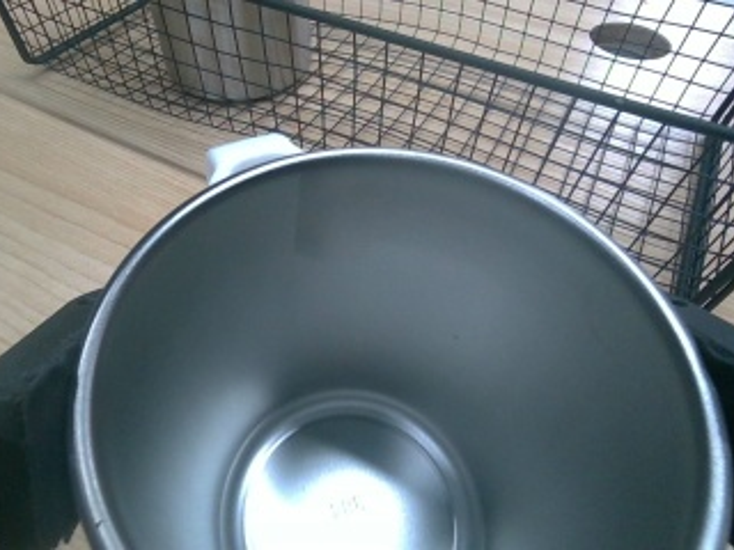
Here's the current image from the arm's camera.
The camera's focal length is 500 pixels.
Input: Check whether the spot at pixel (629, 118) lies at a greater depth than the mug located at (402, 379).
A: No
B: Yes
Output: B
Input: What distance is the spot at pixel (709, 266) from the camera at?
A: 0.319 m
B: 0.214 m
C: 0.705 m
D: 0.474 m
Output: B
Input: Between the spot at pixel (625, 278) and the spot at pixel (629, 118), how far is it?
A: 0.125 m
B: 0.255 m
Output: B
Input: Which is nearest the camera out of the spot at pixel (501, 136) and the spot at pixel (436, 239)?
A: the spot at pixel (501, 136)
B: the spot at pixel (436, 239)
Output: B
